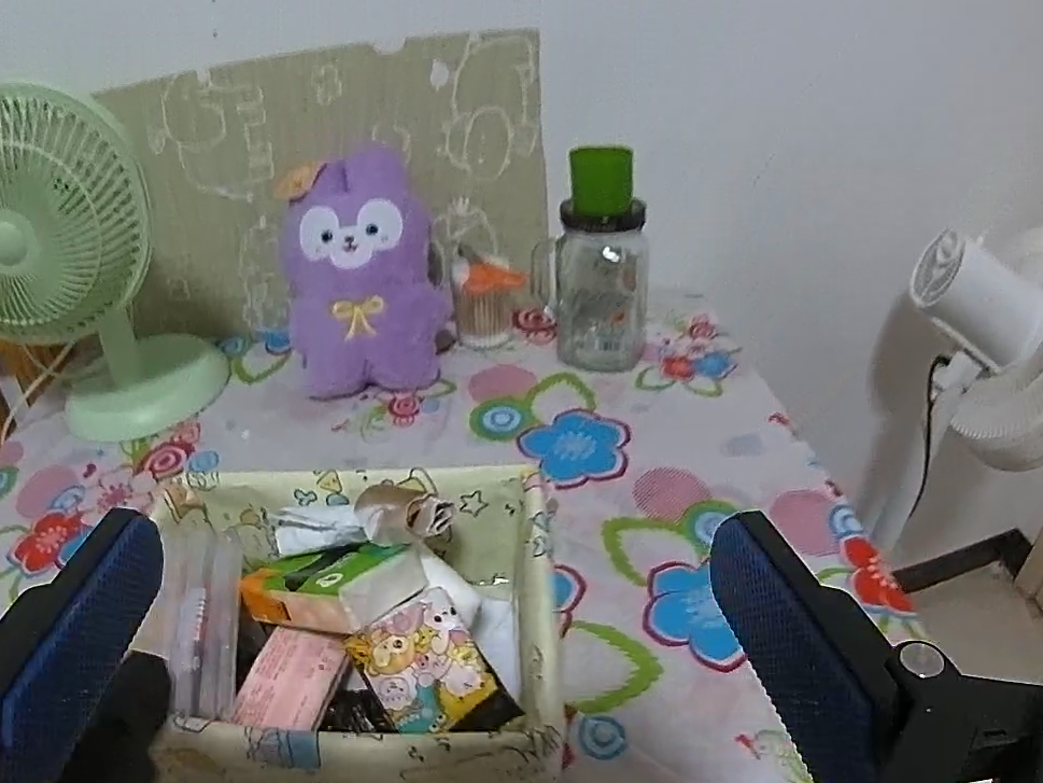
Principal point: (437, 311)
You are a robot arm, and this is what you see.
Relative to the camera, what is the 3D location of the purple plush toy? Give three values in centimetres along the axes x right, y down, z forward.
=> -6.9, -7.0, 55.2
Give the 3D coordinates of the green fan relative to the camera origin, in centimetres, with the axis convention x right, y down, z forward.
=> -28.9, -9.4, 39.6
